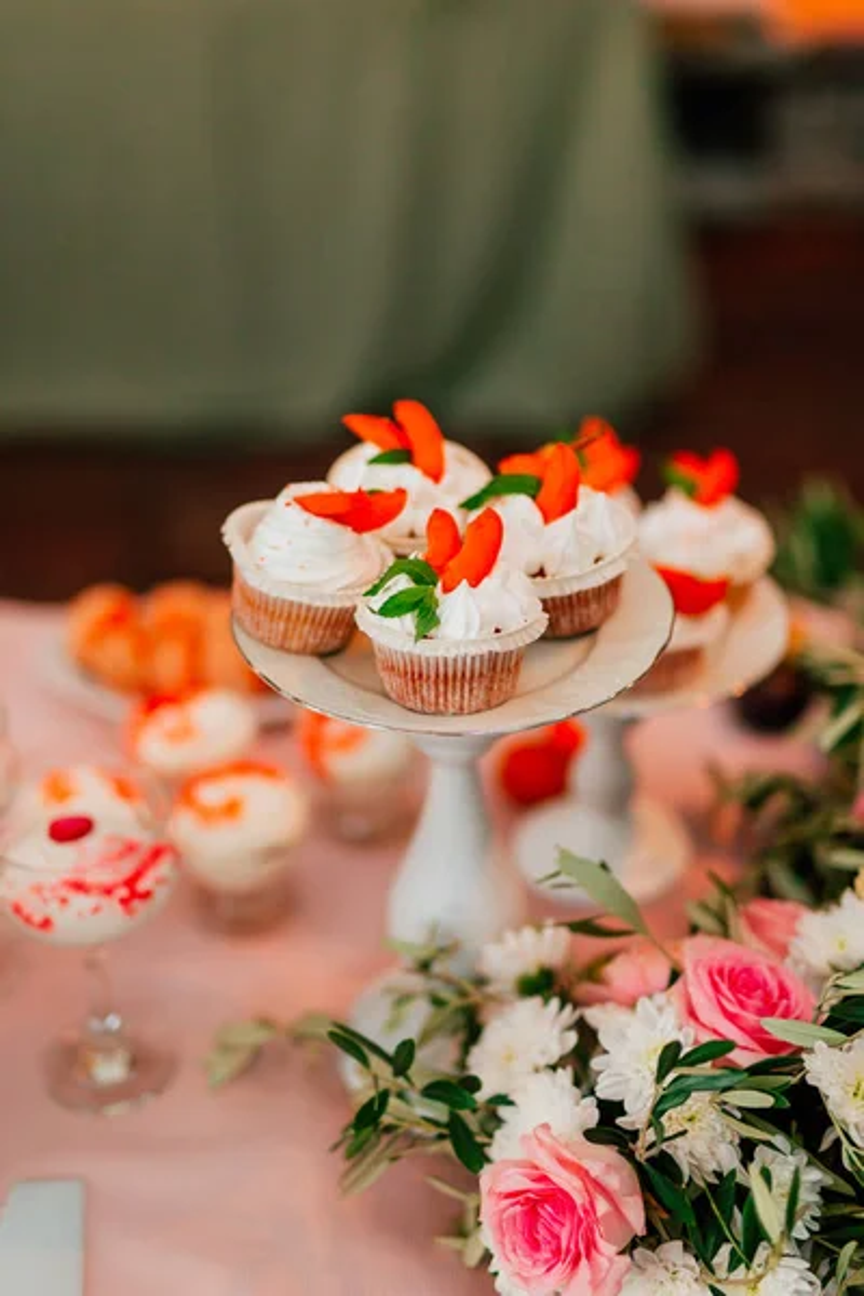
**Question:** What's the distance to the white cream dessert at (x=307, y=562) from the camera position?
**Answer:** About 34.5 inches.

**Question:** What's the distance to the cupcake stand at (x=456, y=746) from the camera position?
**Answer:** About 34.8 inches.

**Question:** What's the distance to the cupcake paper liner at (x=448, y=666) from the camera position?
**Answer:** About 33.0 inches.

